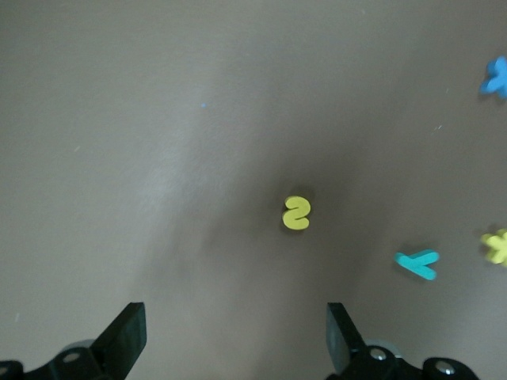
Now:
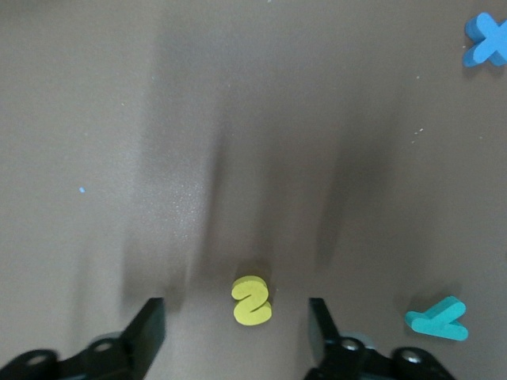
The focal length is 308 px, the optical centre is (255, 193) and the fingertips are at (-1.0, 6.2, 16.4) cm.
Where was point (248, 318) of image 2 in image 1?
[292, 223]
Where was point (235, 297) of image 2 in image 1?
[287, 206]
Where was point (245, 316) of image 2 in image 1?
[290, 221]
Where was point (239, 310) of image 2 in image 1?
[287, 216]
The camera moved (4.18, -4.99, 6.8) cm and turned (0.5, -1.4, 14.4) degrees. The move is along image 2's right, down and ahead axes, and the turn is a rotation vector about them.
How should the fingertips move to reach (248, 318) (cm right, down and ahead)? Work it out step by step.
Match in image 1: (292, 223)
Lens distortion: small
With the camera's turn undone = (292, 223) rotated by (-0.5, 1.4, -14.4) degrees = (306, 215)
Parallax in y = 215 - 318 = -103 px
Pixels from centre = 215 - 193 = 22 px
Depth = (focal length * move down - pixels from centre * move ahead) / parallax = (308 * (-4.99) - 22 * 6.8) / (-103) = (-1536.92 - 149.6) / (-103) = -1686.52 / (-103) = 16.4 cm
Right of the camera = (x - centre x) * depth / focal length = (248 - 255) * 16.4 / 308 = -0.4 cm
Down from the camera = (y - centre y) * depth / focal length = (318 - 193) * 16.4 / 308 = 6.7 cm
Offset = (right, down, depth) - fingertips = (-0.4, 6.7, 16.4) - (-1.0, 6.2, 16.4) = (0.6, 0.5, 0.0) cm
Between the fingers? yes
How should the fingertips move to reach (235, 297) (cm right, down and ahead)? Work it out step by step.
Match in image 1: (287, 206)
Lens distortion: small
With the camera's turn undone = (287, 206) rotated by (-0.5, 1.4, -14.4) degrees = (297, 199)
Parallax in y = 199 - 297 = -98 px
Pixels from centre = 199 - 193 = 6 px
Depth = (focal length * move down - pixels from centre * move ahead) / parallax = (308 * (-4.99) - 6 * 6.8) / (-98) = (-1536.92 - 40.8) / (-98) = -1577.72 / (-98) = 16.1 cm
Right of the camera = (x - centre x) * depth / focal length = (235 - 255) * 16.1 / 308 = -1.0 cm
Down from the camera = (y - centre y) * depth / focal length = (297 - 193) * 16.1 / 308 = 5.4 cm
Offset = (right, down, depth) - fingertips = (-1.0, 5.4, 16.1) - (-1.0, 6.2, 16.4) = (0.0, -0.8, -0.3) cm
Between the fingers? yes
